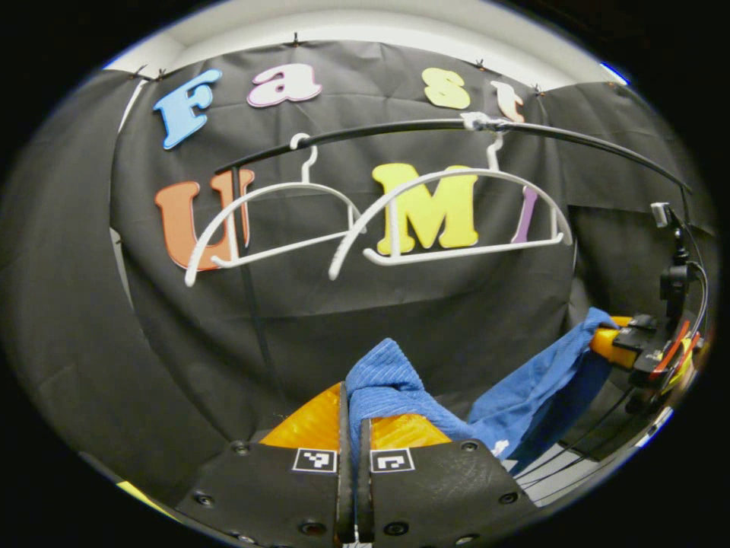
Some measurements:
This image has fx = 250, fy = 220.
- Find the depth of the point at (438, 224). Measure in centimeters. Leave out the unit.
= 65.7
- what is the distance from camera to the point at (538, 224) minus the distance to the point at (277, 305)
Measure in centimeters. Leave out the unit.
= 10.6
- How much larger is the depth of the point at (541, 253) than that of the point at (395, 161)? Measure in centimeters. Leave out the unit.
= 15.1
- Tell me the distance from the camera to the point at (390, 375). Measure in centimeters. Leave out the unit.
= 12.0
- How far from the point at (388, 277) is the point at (395, 161)? Measure in centimeters. Leave out the unit.
= 35.9
- what is distance of the point at (388, 277) to the camera
Measure in centimeters. Leave out the unit.
= 65.9
